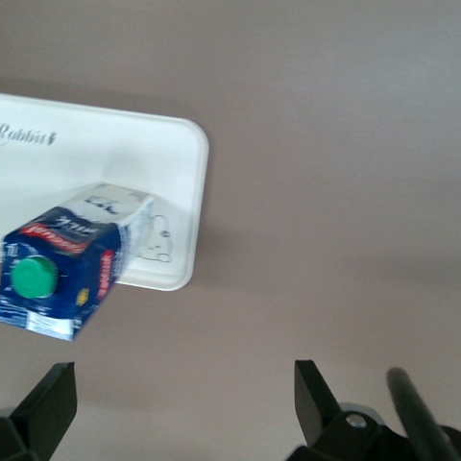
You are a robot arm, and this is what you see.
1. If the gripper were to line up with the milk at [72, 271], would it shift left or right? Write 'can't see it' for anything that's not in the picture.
left
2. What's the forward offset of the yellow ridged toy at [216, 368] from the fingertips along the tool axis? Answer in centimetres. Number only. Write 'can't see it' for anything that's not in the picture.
can't see it
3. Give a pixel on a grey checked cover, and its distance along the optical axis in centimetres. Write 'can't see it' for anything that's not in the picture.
can't see it
